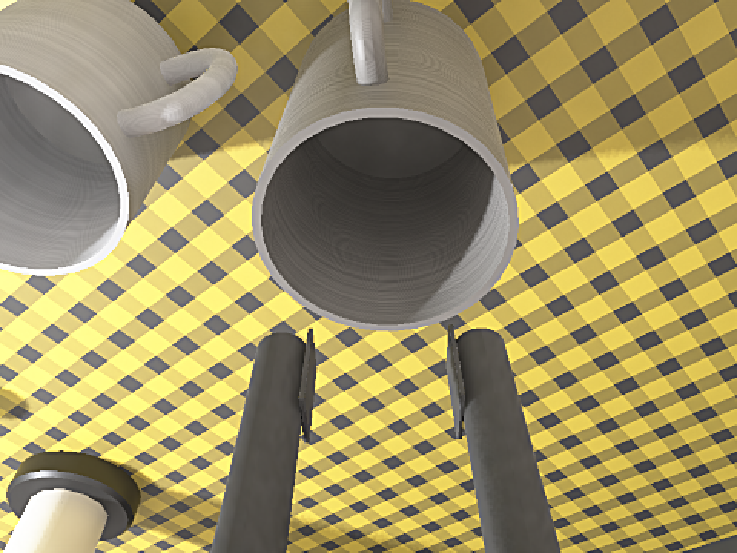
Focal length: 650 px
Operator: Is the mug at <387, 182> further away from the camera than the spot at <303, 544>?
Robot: No.
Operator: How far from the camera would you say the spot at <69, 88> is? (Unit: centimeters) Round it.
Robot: Close to 21 centimeters.
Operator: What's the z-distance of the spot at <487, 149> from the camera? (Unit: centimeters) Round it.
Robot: Maybe 19 centimeters.
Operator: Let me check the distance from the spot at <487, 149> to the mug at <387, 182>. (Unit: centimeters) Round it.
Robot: About 13 centimeters.
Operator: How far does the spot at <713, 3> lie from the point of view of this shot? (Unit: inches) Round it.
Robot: I'd estimate 10 inches.
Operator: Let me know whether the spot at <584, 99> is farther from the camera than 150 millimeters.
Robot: Yes.
